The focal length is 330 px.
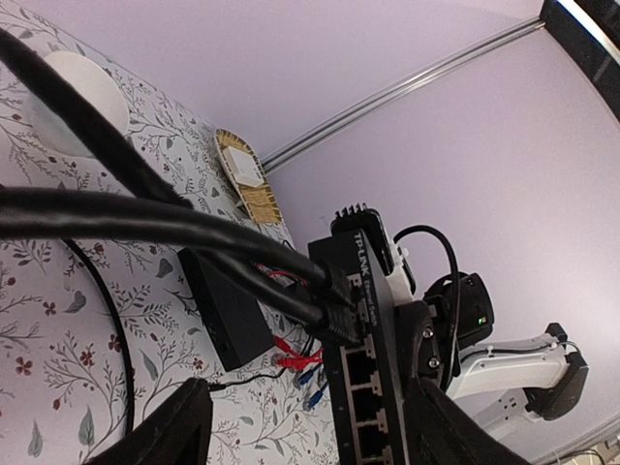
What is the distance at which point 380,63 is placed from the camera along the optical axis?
0.71 meters

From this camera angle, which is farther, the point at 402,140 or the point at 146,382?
the point at 402,140

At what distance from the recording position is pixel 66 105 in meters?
0.04

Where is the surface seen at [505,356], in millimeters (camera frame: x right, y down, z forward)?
(231, 149, 318)

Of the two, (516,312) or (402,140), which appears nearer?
(516,312)

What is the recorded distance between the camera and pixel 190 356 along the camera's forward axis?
0.32 metres

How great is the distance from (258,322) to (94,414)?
0.861ft

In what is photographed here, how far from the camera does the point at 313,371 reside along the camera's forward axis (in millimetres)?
509

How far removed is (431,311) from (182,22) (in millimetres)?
520

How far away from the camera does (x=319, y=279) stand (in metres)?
0.10

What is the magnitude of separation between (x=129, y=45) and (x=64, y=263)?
0.38 meters

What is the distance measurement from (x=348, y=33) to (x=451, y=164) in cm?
39.8

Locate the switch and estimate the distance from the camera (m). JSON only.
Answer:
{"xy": [373, 401], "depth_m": 0.109}

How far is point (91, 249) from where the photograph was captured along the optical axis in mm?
270

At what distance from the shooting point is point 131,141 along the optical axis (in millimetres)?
399

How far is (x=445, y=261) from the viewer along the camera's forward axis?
72.2 centimetres

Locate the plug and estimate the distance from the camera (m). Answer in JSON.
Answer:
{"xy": [339, 314], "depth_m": 0.102}

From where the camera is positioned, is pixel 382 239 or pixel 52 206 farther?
pixel 382 239

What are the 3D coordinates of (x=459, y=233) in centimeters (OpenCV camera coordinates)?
(36.0, 1.4, 72.4)
